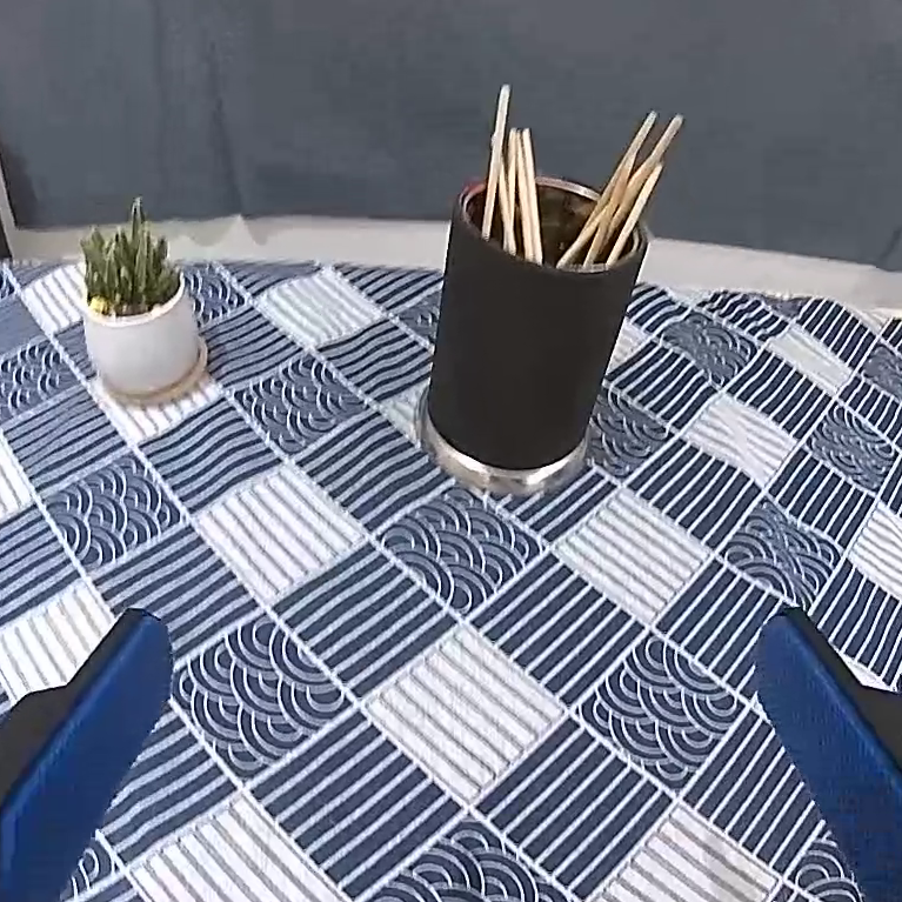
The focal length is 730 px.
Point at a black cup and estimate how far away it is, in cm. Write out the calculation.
Position in the image: (534, 342)
Opposite edges: (439, 324), (605, 368)
Apparent size = sqrt((605 - 439)^2 + (368 - 324)^2) = 172 px
True size: about 9.7 cm
Depth = focal length * true size / apparent size = 730 * 9.7 / 172 = 41.2 cm
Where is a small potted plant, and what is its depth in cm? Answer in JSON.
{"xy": [140, 319], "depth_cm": 41.3}
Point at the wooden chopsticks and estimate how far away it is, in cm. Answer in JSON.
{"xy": [617, 205], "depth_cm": 39.3}
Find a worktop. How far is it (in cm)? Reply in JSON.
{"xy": [875, 401], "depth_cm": 56.1}
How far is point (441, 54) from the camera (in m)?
0.53
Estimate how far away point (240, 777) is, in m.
0.30
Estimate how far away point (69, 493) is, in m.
0.40
